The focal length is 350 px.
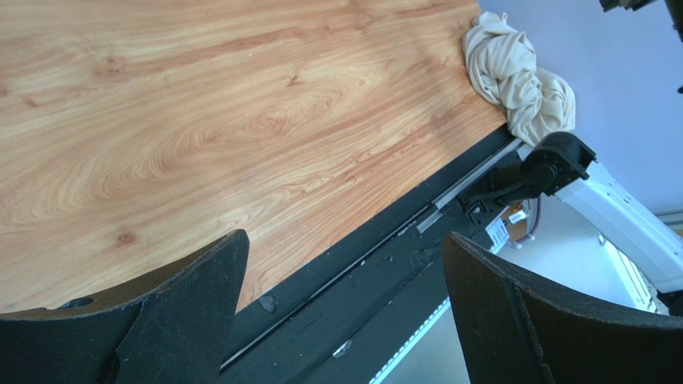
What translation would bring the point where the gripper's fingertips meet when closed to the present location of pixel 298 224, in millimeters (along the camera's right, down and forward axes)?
(-55, 15, 254)

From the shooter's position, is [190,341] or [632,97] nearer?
[190,341]

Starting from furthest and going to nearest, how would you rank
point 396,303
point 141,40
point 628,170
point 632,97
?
point 628,170 > point 632,97 > point 396,303 > point 141,40

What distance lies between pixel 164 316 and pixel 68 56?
36.1 cm

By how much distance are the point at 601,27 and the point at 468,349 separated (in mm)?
764

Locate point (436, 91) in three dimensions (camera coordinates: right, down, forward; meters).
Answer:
(0.152, -0.176, 0.585)

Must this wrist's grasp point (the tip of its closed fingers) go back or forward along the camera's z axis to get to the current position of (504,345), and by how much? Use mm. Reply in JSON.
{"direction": "back", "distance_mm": 58}

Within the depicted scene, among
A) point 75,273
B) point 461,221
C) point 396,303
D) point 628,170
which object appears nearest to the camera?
point 75,273

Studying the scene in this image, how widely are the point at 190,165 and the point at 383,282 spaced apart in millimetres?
266

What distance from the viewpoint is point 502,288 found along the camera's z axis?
3.61 inches

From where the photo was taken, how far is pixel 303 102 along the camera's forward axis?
0.443 meters

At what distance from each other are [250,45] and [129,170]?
0.678 feet

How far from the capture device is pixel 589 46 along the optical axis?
659mm

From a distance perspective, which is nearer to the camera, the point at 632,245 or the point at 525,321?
the point at 525,321

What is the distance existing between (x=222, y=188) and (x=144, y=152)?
0.080 meters

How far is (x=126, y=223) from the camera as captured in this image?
31.6 cm

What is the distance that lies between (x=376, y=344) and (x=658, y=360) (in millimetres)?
398

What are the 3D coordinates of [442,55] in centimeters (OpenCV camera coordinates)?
(17.1, -25.1, 61.6)

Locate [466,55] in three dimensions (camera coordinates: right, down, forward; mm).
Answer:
(221, -259, 635)

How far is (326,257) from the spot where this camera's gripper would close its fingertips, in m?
0.283

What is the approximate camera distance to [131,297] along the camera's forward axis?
76 millimetres

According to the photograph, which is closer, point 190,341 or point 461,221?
point 190,341

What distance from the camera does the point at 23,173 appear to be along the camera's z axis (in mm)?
287

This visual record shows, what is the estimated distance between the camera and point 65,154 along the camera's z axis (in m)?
0.304

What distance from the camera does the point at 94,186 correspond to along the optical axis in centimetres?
31.0

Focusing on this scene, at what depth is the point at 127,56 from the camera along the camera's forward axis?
1.139ft

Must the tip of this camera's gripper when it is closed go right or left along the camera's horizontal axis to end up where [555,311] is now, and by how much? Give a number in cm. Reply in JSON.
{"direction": "right", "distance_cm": 4.3}
